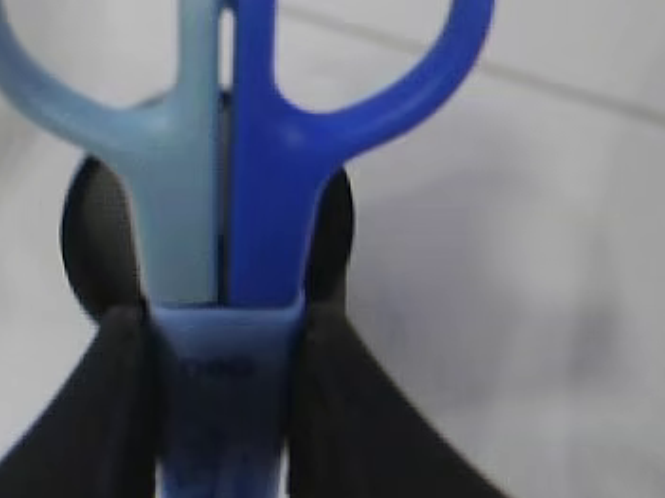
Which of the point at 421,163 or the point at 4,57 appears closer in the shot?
the point at 4,57

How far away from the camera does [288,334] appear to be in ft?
0.374

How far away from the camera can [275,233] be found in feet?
0.352

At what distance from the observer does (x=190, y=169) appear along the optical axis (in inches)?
4.03

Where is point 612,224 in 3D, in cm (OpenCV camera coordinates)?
(10.5, -1.0, 37.0)

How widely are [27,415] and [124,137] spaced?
267mm

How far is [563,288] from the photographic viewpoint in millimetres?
360

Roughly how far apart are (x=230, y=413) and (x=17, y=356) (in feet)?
0.832

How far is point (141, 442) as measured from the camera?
9.8 centimetres

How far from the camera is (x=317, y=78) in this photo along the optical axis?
0.398m

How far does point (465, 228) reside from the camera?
37.0 centimetres

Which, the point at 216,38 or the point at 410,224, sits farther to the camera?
the point at 410,224

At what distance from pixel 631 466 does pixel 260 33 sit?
279mm

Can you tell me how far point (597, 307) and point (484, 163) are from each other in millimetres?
69

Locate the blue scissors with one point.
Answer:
(228, 80)

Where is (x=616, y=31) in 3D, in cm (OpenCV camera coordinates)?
(11.9, -9.2, 40.2)

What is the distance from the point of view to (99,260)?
0.887 ft
